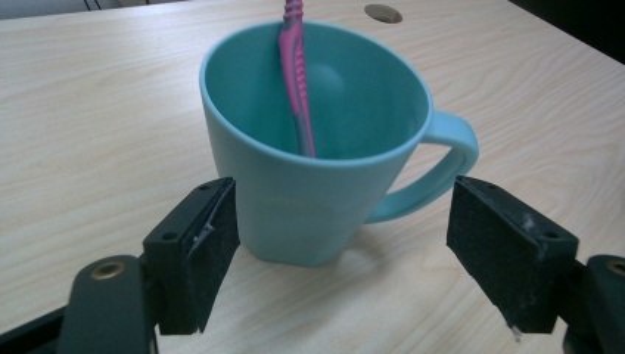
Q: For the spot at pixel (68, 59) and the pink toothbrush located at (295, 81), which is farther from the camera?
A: spot at pixel (68, 59)
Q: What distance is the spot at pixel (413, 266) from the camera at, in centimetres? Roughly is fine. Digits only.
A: 19
